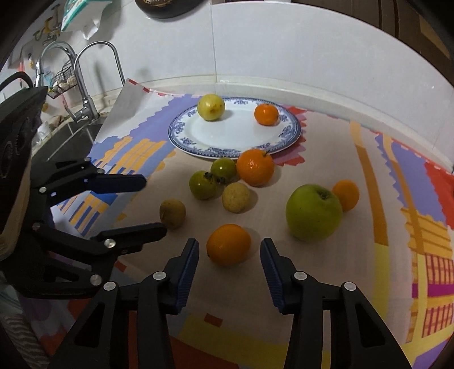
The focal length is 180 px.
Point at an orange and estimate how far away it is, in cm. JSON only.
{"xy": [229, 243], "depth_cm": 12.3}
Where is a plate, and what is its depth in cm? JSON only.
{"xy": [237, 132], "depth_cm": 26.1}
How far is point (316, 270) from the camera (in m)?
0.128
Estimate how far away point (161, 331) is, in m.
0.044
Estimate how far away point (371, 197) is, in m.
0.172
